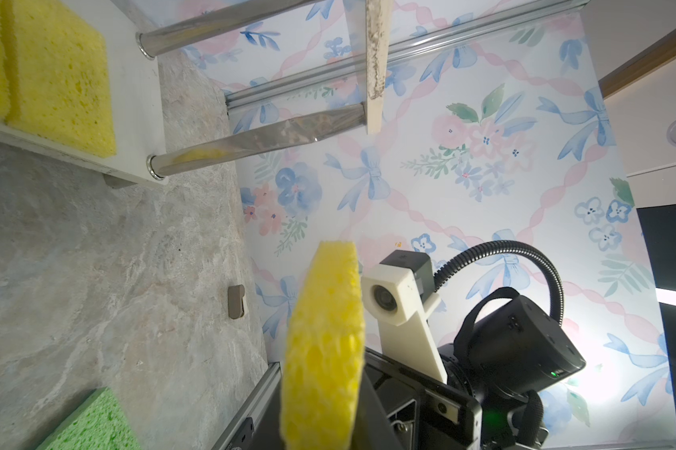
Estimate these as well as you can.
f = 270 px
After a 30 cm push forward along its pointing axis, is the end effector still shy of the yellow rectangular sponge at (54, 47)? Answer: no
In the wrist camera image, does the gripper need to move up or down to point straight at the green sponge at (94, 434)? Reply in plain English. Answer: Down, in the camera frame.
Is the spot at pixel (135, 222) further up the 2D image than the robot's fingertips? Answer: Yes.
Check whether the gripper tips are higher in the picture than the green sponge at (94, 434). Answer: Yes.
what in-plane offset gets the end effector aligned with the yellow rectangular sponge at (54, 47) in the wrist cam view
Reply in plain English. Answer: About 22.4 cm left and 11.3 cm up.
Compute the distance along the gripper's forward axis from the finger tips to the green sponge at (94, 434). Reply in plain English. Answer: Close to 8.9 cm.
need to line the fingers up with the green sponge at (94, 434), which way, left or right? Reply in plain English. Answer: Hmm, left.
